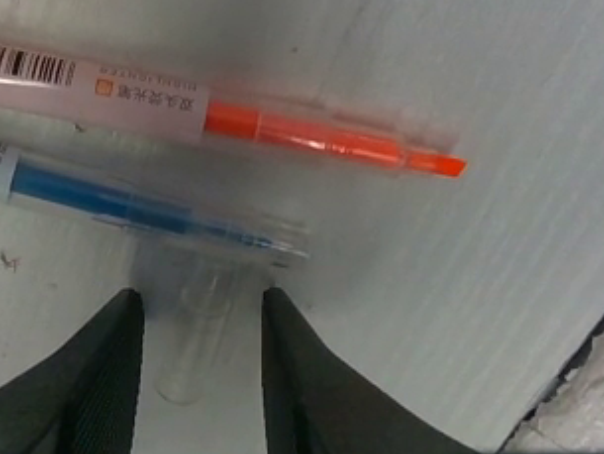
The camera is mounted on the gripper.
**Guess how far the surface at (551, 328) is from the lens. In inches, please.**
Approx. 6.3in.

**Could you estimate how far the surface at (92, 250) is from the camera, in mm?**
Approx. 141mm.

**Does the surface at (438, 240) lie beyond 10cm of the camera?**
Yes.

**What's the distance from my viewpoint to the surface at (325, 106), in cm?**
Approx. 13.0cm.

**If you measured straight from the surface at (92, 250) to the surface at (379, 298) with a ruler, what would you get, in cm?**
Approx. 5.6cm.

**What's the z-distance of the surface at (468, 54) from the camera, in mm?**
Approx. 127mm.

